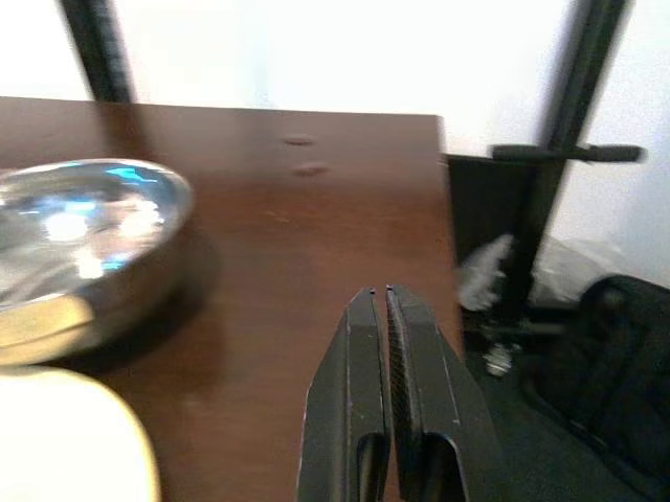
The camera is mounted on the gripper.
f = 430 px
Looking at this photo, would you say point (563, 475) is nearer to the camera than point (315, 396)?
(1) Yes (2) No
(2)
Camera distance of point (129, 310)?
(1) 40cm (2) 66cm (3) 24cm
(3)
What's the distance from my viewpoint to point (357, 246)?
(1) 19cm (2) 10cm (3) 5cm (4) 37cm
(4)
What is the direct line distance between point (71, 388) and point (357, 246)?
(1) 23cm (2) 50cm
(1)
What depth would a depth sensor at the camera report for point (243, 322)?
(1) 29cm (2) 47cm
(1)
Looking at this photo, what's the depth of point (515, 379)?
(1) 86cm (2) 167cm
(1)
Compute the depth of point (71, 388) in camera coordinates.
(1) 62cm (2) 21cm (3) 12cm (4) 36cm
(2)
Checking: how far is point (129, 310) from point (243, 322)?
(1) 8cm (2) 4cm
(1)
